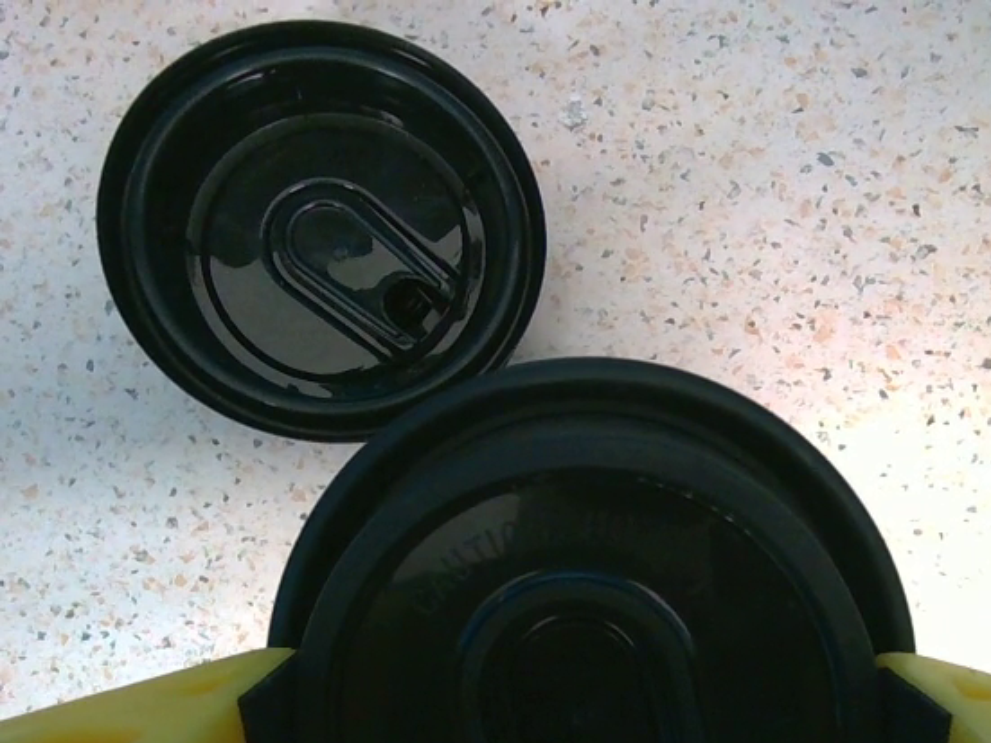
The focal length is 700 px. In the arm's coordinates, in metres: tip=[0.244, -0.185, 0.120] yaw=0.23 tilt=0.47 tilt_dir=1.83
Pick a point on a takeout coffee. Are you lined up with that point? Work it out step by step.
Takeout coffee: pixel (592, 628)
Where the gripper would land: (584, 688)
Error right in the picture ≈ 0.001 m
Error up in the picture ≈ 0.010 m
Picture right, in the arm's axes = (cos(yaw), sin(yaw)) = (cos(0.23), sin(0.23)) = (0.974, 0.228)
Picture up, in the arm's axes = (-sin(yaw), cos(yaw)) = (-0.228, 0.974)
Move = error right * picture right + error up * picture up = 0.001 * (0.974, 0.228) + 0.010 * (-0.228, 0.974) = (-0.001, 0.010) m
New position = tip + move = (0.244, -0.185) + (-0.001, 0.010) = (0.243, -0.175) m
Distance to move = sqrt((-0.001)^2 + 0.010^2) = 0.010 m
Lined up (within 0.02 m)? 0.010 < 0.02, so yes
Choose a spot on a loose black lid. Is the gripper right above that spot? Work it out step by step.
Loose black lid: pixel (322, 227)
Where the gripper would land: (584, 688)
Error right in the picture ≈ -0.062 m
Error up in the picture ≈ 0.080 m
Picture right, in the arm's axes = (cos(yaw), sin(yaw)) = (cos(0.23), sin(0.23)) = (0.974, 0.228)
Picture up, in the arm's axes = (-sin(yaw), cos(yaw)) = (-0.228, 0.974)
Move = error right * picture right + error up * picture up = -0.062 * (0.974, 0.228) + 0.080 * (-0.228, 0.974) = (-0.079, 0.064) m
New position = tip + move = (0.244, -0.185) + (-0.079, 0.064) = (0.165, -0.121) m
Distance to move = sqrt((-0.079)^2 + 0.064^2) = 0.102 m
Lined up (within 0.02 m)? 0.102 >= 0.02, so no
